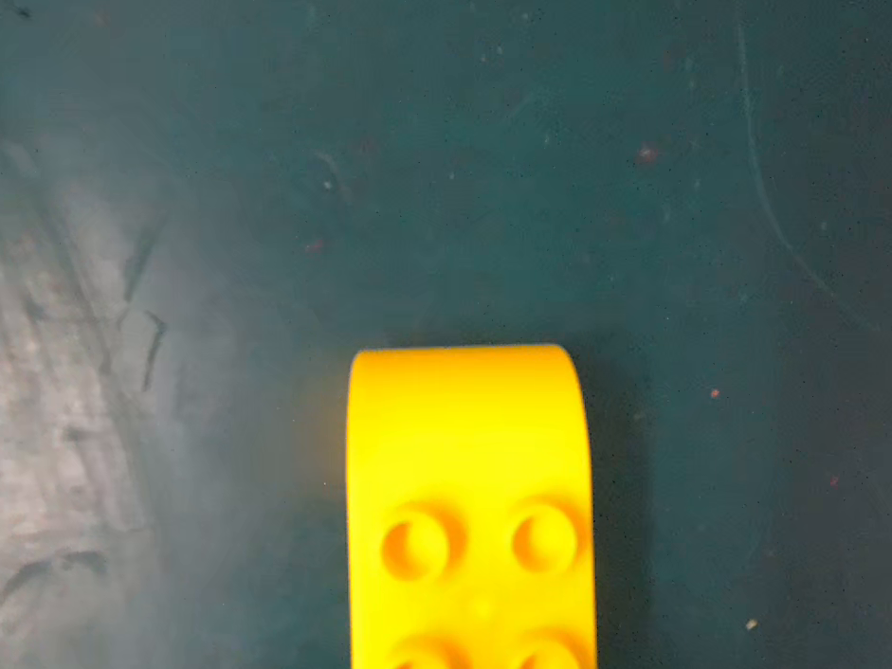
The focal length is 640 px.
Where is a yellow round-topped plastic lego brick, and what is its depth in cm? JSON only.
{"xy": [472, 543], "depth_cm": 8.4}
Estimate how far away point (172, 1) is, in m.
0.11
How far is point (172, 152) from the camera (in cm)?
10.5
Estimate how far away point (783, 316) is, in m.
0.11
